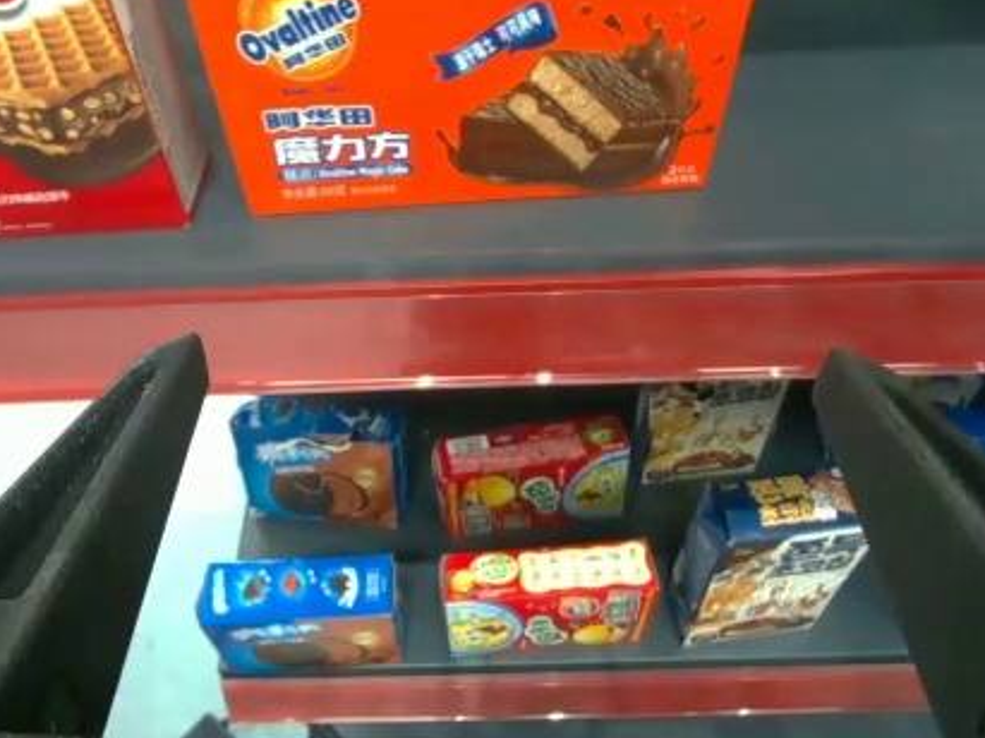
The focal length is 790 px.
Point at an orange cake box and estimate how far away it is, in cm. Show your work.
Location: (473, 82)
Edge pixels: (216, 94), (729, 94)
Span in pixels = 729 - 216 = 513 px
True span: about 15.8 cm
Distance = focal length * true span / span in pixels = 790 * 15.8 / 513 = 24.3 cm
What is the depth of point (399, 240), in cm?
26.2
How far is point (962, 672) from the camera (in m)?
0.091
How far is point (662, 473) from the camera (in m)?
0.592
